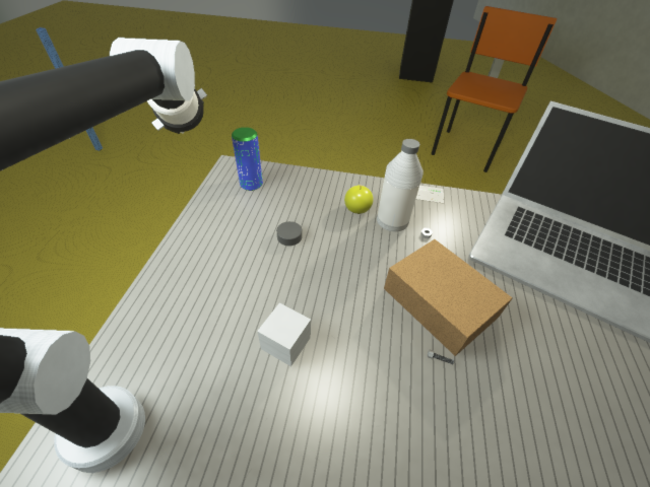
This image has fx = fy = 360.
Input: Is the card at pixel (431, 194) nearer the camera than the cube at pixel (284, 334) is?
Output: No
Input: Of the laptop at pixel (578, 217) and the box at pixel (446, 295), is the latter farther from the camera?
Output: No
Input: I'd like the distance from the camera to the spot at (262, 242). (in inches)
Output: Somewhere near 27.9 inches.
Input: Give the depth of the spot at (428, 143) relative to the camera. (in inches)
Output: The camera is 106.2 inches from the spot at (428, 143).
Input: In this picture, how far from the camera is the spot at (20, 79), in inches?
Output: 11.3 inches.
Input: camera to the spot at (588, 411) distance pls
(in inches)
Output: 20.0 inches from the camera.
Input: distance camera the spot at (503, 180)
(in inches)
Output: That's 95.0 inches.
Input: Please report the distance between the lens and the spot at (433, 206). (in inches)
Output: Estimated at 31.7 inches.
